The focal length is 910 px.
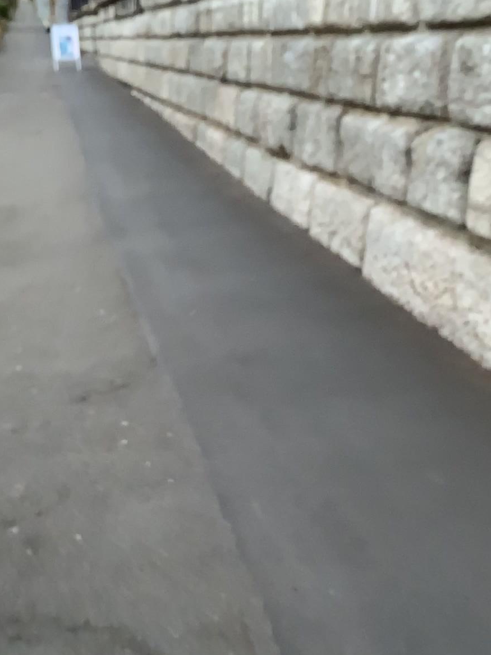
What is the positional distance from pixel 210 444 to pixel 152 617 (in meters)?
0.92

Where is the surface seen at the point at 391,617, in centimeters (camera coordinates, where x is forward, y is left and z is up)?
(230, -36, -71)

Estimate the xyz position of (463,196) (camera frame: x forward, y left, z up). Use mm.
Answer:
(4157, -1003, 606)

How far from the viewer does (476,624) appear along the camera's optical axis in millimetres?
2263

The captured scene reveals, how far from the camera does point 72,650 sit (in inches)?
87.2

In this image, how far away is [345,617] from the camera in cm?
230

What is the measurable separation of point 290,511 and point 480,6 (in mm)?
2484

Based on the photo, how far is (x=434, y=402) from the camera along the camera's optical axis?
11.5 ft

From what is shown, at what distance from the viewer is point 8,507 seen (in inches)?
111

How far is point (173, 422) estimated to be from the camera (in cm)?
334

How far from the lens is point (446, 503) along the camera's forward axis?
279 cm

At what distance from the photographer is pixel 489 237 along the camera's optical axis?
12.9 feet

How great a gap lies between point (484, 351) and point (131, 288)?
1.96 m

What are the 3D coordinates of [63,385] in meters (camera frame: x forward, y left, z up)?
(3.70, 0.74, -0.23)

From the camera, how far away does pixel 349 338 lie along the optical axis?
4174mm

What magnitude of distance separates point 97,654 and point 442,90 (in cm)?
316
